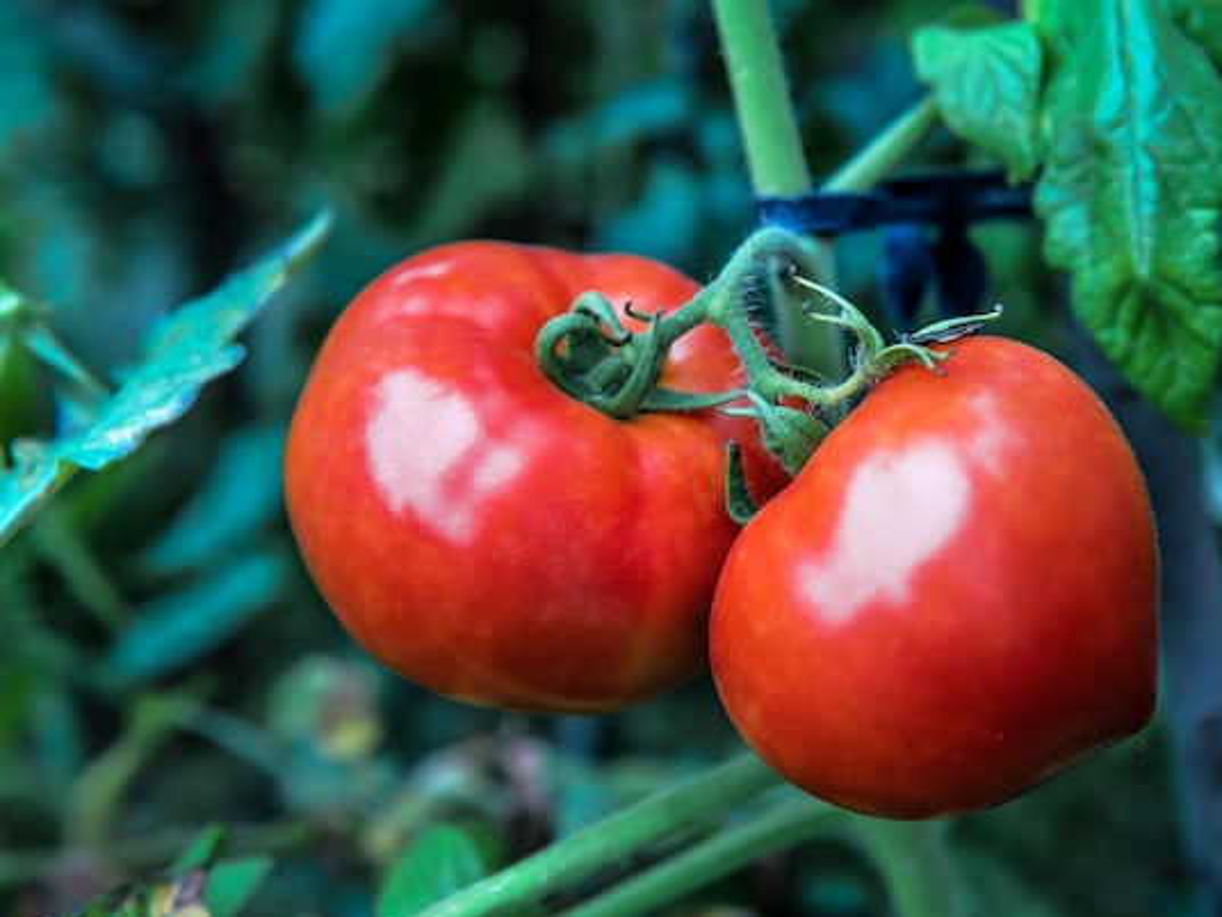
For this image, determine the depth of the small green leaf at (986, 87). (in cm) Number only.
38.3
Let's figure out how wide the small green leaf at (986, 87) is. (in cm) Number only.
2.0
i need the depth for the smaller red tomato at (944, 594)
(in cm) Number only.
30.7
Tell me how wide the red tomato at (514, 484) is. (in cm) Number only.
7.7
What gripper opening do I need for the smaller red tomato at (944, 594)? (in cm) Number only.
6.8
